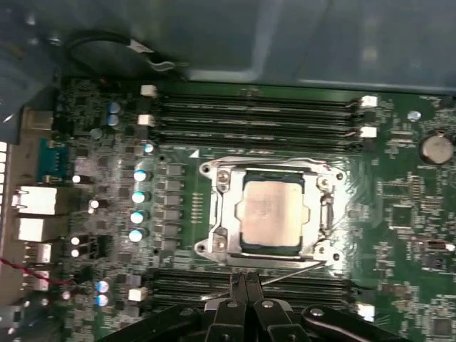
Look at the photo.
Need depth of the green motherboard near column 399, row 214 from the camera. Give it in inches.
7.8 inches

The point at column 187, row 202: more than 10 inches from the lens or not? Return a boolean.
false

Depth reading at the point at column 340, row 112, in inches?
7.8 inches

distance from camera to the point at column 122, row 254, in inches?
7.8 inches

